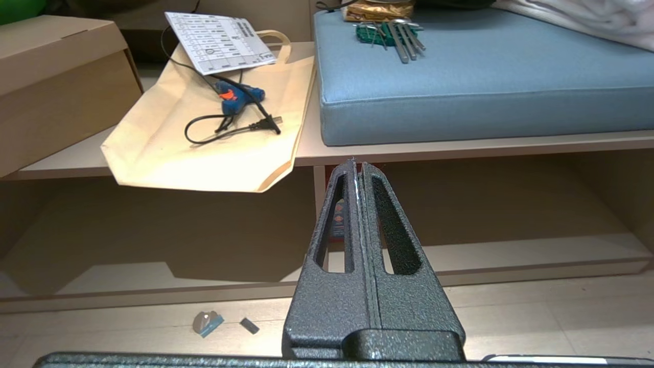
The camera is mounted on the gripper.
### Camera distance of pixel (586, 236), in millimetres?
836 millimetres

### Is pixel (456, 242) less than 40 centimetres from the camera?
no

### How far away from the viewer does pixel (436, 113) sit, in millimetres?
511 millimetres

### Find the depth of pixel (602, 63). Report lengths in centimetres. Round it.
54 centimetres

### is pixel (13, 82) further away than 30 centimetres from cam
yes

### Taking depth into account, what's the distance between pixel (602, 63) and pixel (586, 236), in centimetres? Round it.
49 centimetres

